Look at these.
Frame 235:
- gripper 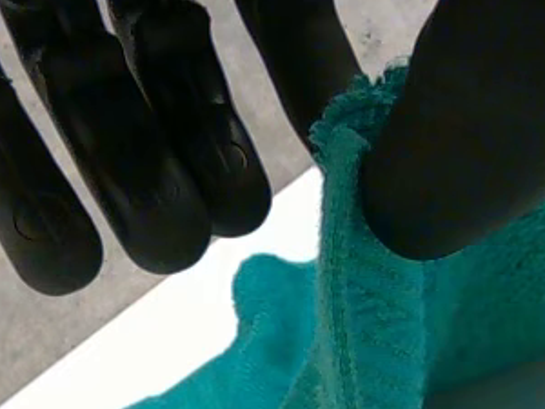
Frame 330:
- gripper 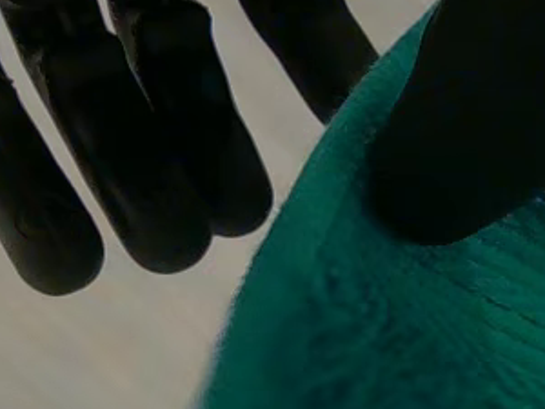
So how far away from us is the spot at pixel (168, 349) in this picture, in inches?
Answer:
23.8 in.
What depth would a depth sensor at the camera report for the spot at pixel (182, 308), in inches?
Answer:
24.0 in.
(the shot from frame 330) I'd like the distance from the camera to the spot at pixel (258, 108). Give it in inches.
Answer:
24.7 in.
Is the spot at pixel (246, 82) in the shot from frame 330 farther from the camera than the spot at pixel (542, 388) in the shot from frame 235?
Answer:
Yes.
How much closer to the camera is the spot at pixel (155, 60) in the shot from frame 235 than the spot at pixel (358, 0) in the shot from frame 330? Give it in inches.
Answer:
20.3 in.
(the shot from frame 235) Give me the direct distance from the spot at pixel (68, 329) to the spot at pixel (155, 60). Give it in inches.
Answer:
23.2 in.
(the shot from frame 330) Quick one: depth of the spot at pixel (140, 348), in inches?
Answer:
23.6 in.
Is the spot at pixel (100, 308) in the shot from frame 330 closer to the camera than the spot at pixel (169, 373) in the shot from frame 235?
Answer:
No.
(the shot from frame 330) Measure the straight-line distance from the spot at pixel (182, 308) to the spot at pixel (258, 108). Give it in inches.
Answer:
7.3 in.
